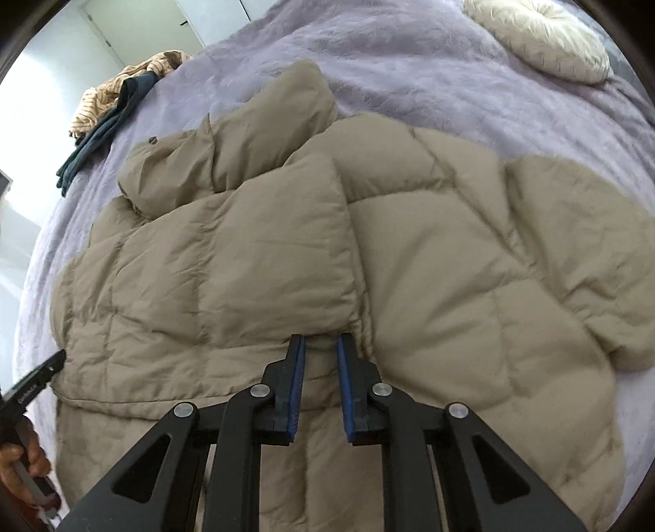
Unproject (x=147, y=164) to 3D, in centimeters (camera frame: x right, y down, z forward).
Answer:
(-14.4, -9.7, 15.7)

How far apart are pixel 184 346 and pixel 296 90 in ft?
0.543

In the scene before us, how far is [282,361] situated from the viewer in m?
0.089

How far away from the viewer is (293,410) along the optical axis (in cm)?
7.1

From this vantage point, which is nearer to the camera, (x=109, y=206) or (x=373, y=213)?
(x=373, y=213)

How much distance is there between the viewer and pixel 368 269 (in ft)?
0.333

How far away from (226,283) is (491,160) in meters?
0.157

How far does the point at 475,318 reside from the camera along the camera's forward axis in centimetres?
8.1

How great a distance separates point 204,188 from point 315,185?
0.315 ft

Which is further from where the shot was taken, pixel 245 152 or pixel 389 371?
pixel 245 152

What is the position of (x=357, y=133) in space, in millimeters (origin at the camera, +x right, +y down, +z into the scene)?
(20, -84, 126)

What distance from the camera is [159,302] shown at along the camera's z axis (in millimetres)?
120

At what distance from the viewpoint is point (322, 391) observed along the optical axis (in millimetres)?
90

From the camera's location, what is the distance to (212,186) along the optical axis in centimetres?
16.1

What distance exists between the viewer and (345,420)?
69mm

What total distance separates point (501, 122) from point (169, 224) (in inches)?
11.15

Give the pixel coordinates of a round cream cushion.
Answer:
[540, 44]

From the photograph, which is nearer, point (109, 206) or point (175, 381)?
point (175, 381)
